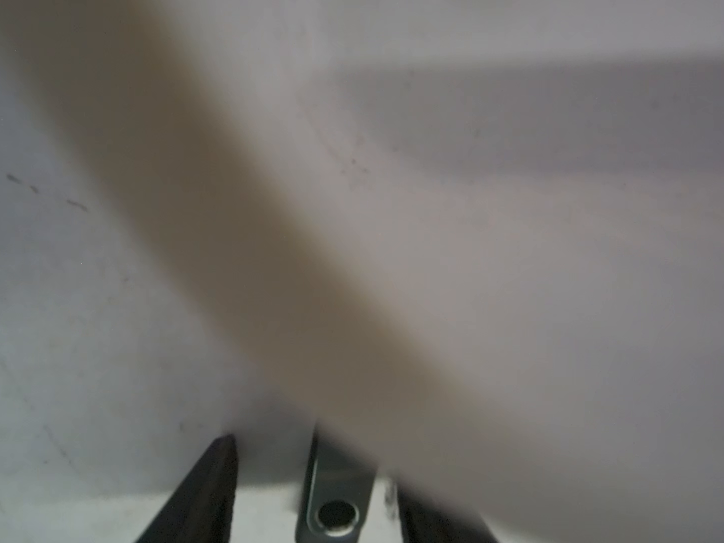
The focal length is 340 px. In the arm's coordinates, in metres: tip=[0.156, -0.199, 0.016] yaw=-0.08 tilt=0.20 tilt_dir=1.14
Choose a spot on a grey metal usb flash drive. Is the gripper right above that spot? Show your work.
Grey metal usb flash drive: pixel (331, 515)
Spot straight below the gripper: (323, 455)
Error right in the image ≈ 0.002 m
Error up in the image ≈ -0.015 m
Image right, in the arm's axes = (cos(yaw), sin(yaw)) = (cos(-0.08), sin(-0.08)) = (0.997, -0.080)
Image up, in the arm's axes = (-sin(yaw), cos(yaw)) = (0.080, 0.997)
Move = error right * image right + error up * image up = 0.002 * (0.997, -0.080) + (-0.015) * (0.080, 0.997) = (0.001, -0.015) m
New position = tip + move = (0.156, -0.199) + (0.001, -0.015) = (0.157, -0.214) m
Distance to move = sqrt(0.001^2 + (-0.015)^2) = 0.015 m
Lined up (within 0.02 m)? 0.015 < 0.02, so yes
